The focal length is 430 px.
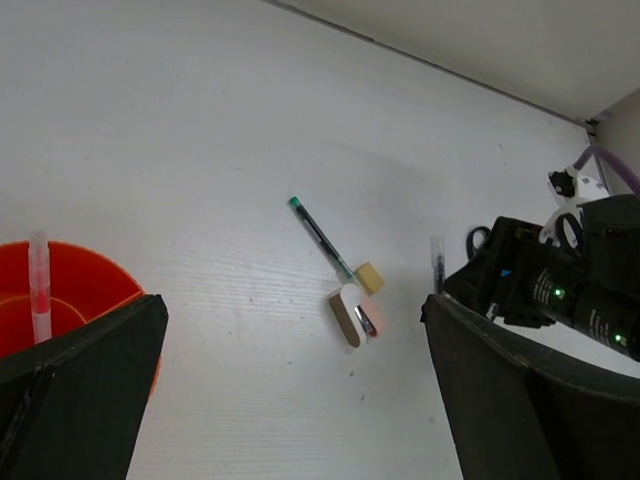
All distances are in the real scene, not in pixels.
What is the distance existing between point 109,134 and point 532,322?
1.506ft

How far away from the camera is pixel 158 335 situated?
140mm

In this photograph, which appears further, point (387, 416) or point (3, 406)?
point (387, 416)

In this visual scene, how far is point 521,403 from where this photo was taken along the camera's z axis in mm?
82

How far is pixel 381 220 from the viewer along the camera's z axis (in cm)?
54.1

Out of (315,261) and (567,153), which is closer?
(315,261)

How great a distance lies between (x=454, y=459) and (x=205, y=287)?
0.327 m

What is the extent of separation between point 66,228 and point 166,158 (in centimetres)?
11.9

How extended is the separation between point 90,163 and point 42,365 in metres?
0.375

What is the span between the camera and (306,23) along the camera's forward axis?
613 mm

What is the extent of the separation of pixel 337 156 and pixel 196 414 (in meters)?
0.339

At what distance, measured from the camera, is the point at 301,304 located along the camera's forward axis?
1.478ft

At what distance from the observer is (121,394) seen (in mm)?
113

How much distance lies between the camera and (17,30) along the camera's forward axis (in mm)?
423

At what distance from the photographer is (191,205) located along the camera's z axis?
43.7 cm

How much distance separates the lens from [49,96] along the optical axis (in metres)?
0.413

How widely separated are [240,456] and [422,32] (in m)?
0.636

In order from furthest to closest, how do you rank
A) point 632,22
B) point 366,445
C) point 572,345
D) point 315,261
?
point 632,22 > point 572,345 > point 315,261 > point 366,445

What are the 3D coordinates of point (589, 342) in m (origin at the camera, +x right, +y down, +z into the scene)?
(0.398, 0.151, 0.635)

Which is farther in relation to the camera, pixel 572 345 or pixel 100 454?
pixel 572 345

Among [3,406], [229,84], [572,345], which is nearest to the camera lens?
[3,406]

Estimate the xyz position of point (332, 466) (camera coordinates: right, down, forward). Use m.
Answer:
(0.012, 0.215, 0.402)

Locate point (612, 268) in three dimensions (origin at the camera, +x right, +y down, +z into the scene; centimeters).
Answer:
(21.0, 2.0, 31.1)
